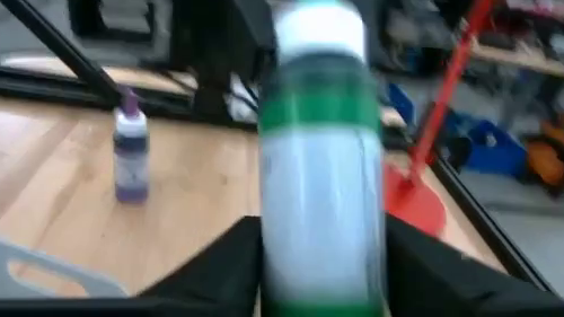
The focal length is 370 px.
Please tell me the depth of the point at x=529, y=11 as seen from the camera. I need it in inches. 131.6 in.
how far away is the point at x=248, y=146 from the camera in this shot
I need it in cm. 53.0 cm.
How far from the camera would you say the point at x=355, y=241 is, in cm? 7.6 cm.
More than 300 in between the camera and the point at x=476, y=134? No.
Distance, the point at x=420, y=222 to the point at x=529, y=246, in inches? 76.3 in.
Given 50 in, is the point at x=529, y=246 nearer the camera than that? No.
